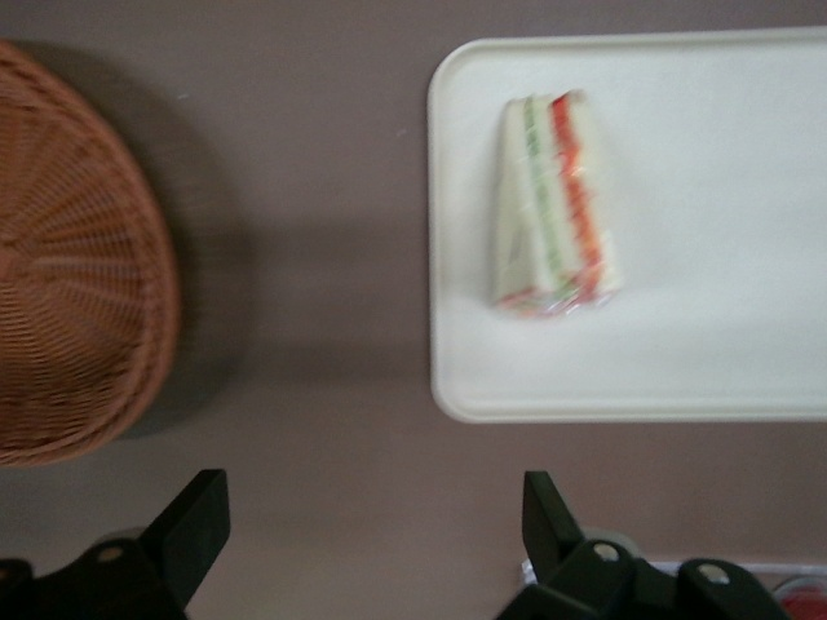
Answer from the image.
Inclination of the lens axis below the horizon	73 deg
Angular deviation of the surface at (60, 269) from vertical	87 deg
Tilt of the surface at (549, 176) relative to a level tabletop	39 deg
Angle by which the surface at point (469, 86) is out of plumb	89 deg
